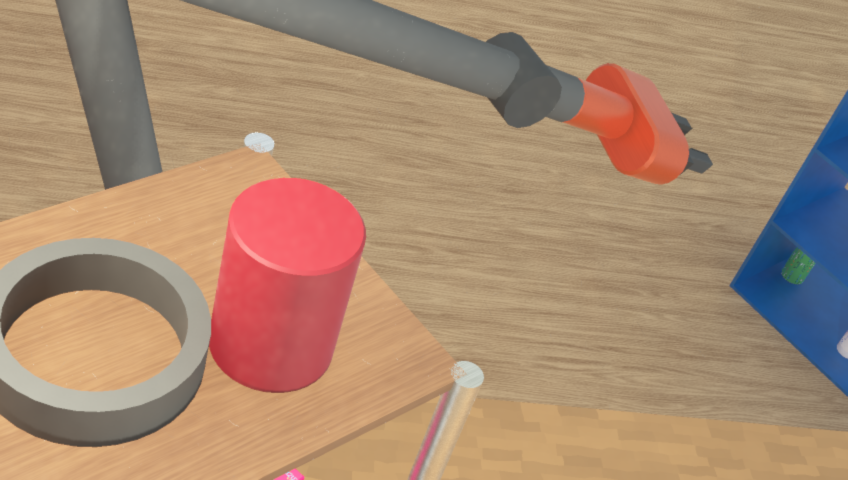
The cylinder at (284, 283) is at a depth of 0.47 meters.
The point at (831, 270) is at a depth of 2.38 meters.
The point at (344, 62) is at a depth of 2.83 meters.
